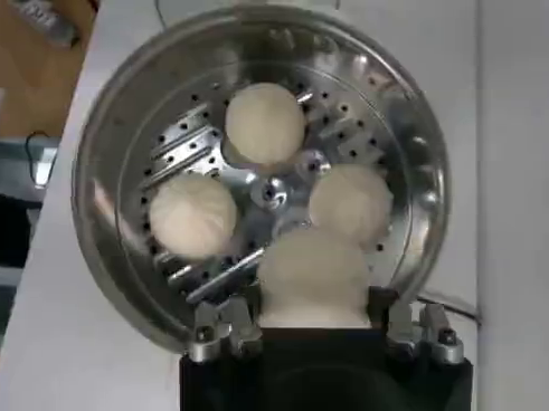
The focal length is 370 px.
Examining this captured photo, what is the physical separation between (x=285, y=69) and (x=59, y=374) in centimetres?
44.4

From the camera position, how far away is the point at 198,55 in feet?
1.184

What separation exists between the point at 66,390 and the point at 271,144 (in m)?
0.387

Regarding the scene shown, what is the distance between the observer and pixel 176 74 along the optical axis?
363 millimetres

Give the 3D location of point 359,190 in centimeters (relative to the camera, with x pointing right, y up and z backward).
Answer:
(7.5, 1.3, -32.1)

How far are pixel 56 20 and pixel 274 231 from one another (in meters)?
1.427

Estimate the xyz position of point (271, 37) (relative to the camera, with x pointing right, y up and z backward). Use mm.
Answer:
(-3, 160, -357)

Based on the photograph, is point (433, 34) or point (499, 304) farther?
point (433, 34)

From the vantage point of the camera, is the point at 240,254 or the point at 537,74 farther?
the point at 537,74

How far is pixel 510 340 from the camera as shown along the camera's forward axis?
423 mm

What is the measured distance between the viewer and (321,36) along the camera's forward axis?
341mm

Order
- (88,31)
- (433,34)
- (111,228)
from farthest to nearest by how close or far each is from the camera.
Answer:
1. (88,31)
2. (433,34)
3. (111,228)

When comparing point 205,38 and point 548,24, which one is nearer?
point 205,38

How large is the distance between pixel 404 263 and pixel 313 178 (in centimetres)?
11.9

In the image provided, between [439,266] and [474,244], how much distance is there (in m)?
0.063

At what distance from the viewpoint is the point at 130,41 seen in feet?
1.887

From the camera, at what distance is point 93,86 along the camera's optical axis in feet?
1.828

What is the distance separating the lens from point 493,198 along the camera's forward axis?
50.8 cm

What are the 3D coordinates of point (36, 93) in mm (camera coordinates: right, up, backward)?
(-851, 401, -1374)

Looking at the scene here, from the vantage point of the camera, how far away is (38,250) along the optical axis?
49.4 cm

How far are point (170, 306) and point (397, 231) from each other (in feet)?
0.709

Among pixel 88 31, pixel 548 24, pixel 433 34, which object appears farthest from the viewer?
pixel 88 31

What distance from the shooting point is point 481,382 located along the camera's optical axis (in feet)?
1.513
